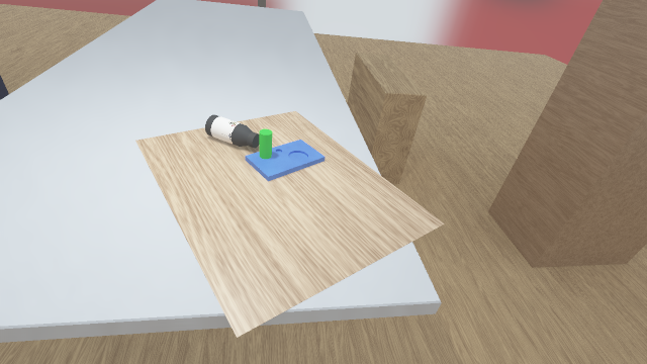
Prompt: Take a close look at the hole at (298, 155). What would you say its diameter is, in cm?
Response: 4

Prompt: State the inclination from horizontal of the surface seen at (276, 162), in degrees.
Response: 1

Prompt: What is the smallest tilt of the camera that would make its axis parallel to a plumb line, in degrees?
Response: 54

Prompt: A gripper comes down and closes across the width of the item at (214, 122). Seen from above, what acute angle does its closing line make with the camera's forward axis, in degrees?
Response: 25

